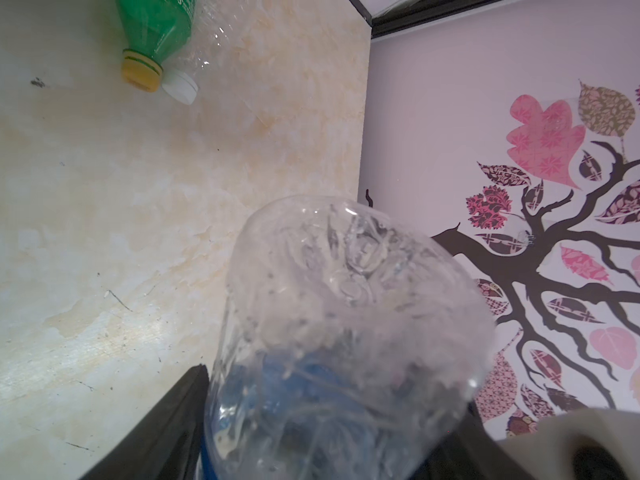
In this image, the depth of the point at (186, 31) is roughly 237 millimeters.
Measured from the camera, the point at (31, 193) is 204 millimeters away.
Weighing the point at (198, 63) against the point at (522, 405) for camera distance, the nearer is the point at (198, 63).
The point at (606, 388) sits 515 millimeters from the camera.
In this photo, of the point at (52, 187) and the point at (577, 261), the one closer to the camera is the point at (52, 187).
